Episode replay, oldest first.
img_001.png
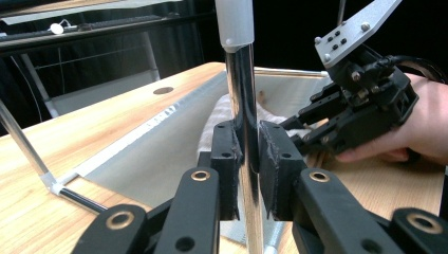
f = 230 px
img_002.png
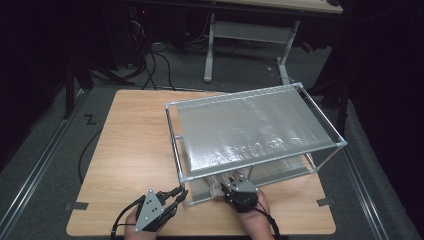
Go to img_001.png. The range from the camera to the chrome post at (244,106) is 9 cm.
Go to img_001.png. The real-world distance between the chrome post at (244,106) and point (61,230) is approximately 24 cm.
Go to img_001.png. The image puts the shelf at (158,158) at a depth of 31 cm.
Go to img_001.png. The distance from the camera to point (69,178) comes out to 29 cm.
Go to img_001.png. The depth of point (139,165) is 30 cm.
